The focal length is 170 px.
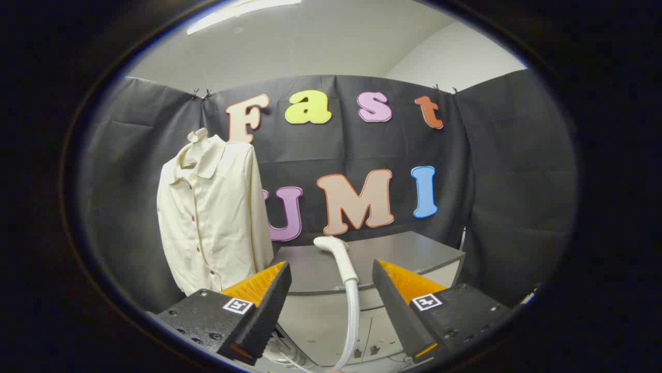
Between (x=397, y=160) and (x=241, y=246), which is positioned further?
(x=397, y=160)

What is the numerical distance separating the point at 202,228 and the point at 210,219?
0.04 metres

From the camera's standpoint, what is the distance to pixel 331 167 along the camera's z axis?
0.72 meters

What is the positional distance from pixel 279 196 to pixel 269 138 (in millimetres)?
317

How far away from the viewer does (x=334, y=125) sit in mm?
723

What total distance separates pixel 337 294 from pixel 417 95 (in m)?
1.15

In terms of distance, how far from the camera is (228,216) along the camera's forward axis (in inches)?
13.05

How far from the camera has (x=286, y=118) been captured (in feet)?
2.31

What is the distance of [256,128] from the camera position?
69.2 cm

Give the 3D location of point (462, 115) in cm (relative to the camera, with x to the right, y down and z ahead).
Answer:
(82.5, -56.7, 73.2)

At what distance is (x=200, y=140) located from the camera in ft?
1.18

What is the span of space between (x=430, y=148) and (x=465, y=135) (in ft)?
1.11

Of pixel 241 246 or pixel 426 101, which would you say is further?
pixel 426 101

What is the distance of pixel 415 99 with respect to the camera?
2.499 ft

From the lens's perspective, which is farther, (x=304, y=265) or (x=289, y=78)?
(x=289, y=78)

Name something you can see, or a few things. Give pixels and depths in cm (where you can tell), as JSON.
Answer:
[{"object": "steamer", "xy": [341, 259]}, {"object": "cream shirt", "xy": [212, 212], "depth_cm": 32.3}, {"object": "grey table", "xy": [408, 254], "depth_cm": 40.3}]

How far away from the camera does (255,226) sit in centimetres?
36.9

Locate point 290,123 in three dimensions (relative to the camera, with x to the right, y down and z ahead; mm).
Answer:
(-212, -363, 707)
